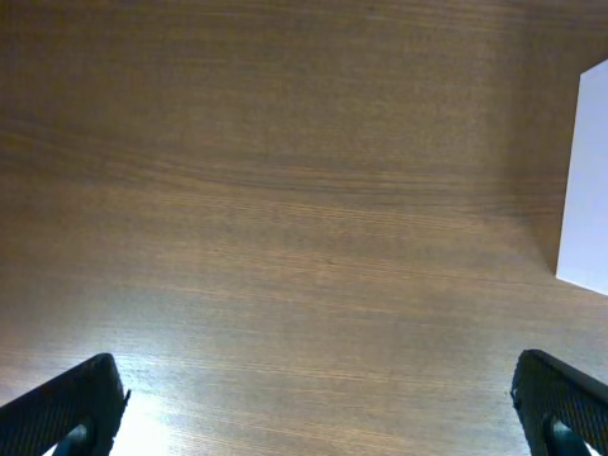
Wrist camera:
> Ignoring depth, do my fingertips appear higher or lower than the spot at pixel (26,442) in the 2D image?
higher
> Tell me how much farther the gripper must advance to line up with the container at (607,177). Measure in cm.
23.3 cm
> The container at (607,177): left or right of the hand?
right
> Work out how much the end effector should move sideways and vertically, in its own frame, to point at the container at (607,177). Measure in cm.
22.2 cm right; 3.2 cm down
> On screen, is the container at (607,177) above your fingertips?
yes
